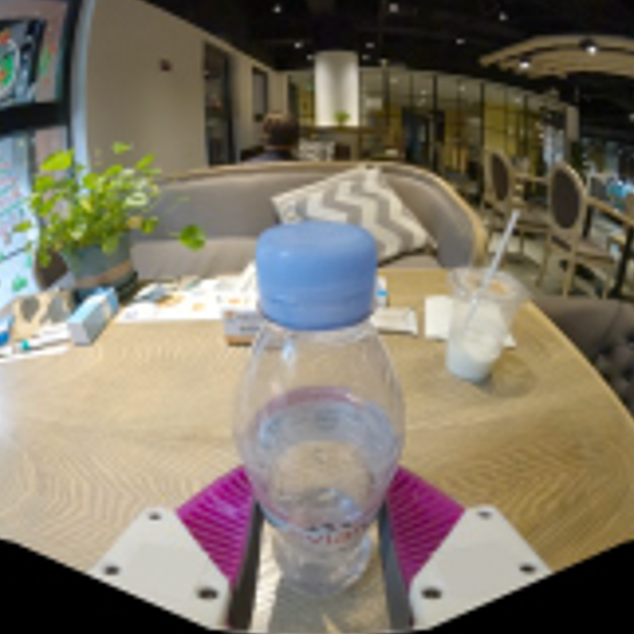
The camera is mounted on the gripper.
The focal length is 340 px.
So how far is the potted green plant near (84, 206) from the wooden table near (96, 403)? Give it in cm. 32.0 cm
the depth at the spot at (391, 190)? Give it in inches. 51.2 in
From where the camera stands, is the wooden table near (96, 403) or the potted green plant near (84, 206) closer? The wooden table
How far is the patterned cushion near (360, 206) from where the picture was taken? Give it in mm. 1228 mm
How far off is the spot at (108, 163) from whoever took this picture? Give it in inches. 64.5 in
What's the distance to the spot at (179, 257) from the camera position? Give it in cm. 128.0 cm
